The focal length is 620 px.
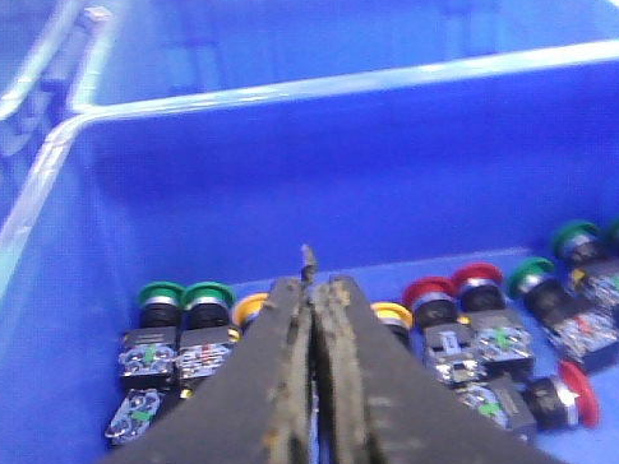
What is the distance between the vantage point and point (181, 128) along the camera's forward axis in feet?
1.324

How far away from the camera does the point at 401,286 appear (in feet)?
1.570

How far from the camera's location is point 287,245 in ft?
1.548

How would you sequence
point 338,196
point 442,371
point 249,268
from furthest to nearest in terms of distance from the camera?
point 249,268, point 338,196, point 442,371

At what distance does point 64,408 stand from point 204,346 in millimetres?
104

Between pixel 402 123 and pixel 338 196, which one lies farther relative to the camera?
pixel 338 196

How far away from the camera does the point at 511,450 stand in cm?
6.8

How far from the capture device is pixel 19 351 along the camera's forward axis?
28.6 centimetres

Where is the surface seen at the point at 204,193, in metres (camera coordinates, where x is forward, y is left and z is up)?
(0.435, 0.073, 0.027)

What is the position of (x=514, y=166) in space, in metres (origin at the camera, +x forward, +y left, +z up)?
(0.448, -0.147, 0.047)

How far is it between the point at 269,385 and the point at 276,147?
34.4cm

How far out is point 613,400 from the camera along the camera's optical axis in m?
0.393

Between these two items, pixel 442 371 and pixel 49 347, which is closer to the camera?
pixel 49 347

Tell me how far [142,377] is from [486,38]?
1.784 feet

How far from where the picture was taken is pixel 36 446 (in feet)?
0.956

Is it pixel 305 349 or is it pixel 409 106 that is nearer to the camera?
pixel 305 349

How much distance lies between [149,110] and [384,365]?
345mm

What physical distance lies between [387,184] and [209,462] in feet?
1.285

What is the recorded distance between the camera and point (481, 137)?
43.0cm

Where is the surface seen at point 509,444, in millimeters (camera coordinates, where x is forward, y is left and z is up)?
(69, -21, -22)

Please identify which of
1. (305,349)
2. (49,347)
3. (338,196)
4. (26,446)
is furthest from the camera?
(338,196)

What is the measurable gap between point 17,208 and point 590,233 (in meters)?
0.386

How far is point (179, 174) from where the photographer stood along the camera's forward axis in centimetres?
42.4
